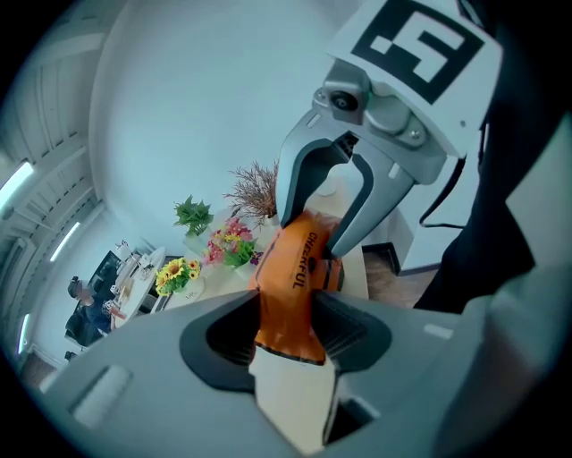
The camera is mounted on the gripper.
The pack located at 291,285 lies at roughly 10 cm from the camera.
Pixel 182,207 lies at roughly 60 cm from the camera.
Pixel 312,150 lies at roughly 9 cm from the camera.
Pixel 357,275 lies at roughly 29 cm from the camera.
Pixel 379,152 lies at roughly 7 cm from the camera.
